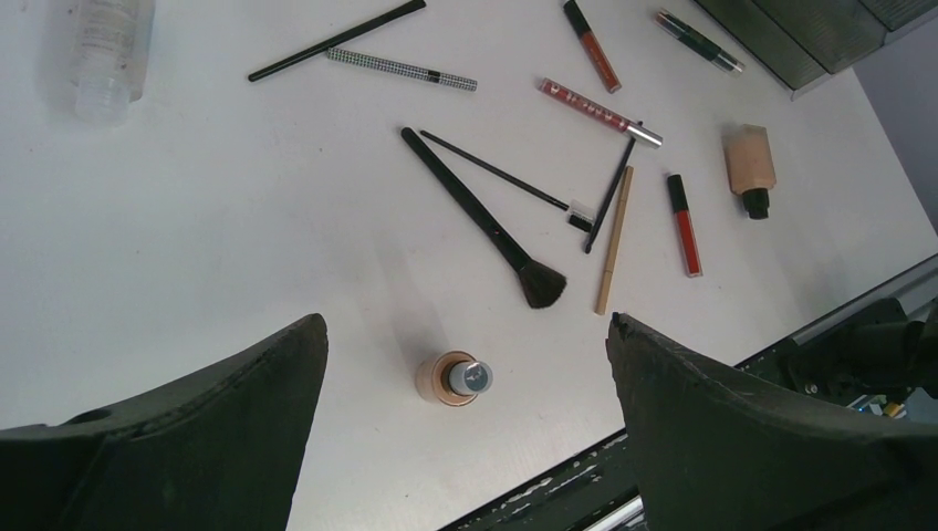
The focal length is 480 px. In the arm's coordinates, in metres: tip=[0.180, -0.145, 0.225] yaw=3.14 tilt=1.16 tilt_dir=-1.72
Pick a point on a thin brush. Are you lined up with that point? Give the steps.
Thin brush: at (577, 220)
Going straight down, the gripper lands at: (377, 361)
Error right in the picture ≈ 0.175 m
Error up in the picture ≈ 0.127 m
Picture right, in the arm's axes = (cos(yaw), sin(yaw)) = (cos(3.14), sin(3.14)) = (-1.000, 0.002)
Picture up, in the arm's axes = (-sin(yaw), cos(yaw)) = (-0.002, -1.000)
Move = error right × picture right + error up × picture up = 0.175 × (-1.000, 0.002) + 0.127 × (-0.002, -1.000) = (-0.175, -0.127) m
New position = tip + move = (0.180, -0.145) + (-0.175, -0.127) = (0.005, -0.272) m
Length of the move = √((-0.175)² + (-0.127)²) = 0.216 m
Lined up (within 0.02 m)? 0.216 ≥ 0.02, so no
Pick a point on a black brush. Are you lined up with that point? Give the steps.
Black brush: at (542, 281)
Going straight down, the gripper lands at: (377, 361)
Error right in the picture ≈ 0.132 m
Error up in the picture ≈ 0.066 m
Picture right, in the arm's axes = (cos(yaw), sin(yaw)) = (cos(3.14), sin(3.14)) = (-1.000, 0.002)
Picture up, in the arm's axes = (-sin(yaw), cos(yaw)) = (-0.002, -1.000)
Move = error right × picture right + error up × picture up = 0.132 × (-1.000, 0.002) + 0.066 × (-0.002, -1.000) = (-0.132, -0.066) m
New position = tip + move = (0.180, -0.145) + (-0.132, -0.066) = (0.048, -0.211) m
Length of the move = √((-0.132)² + (-0.066)²) = 0.148 m
Lined up (within 0.02 m)? 0.148 ≥ 0.02, so no
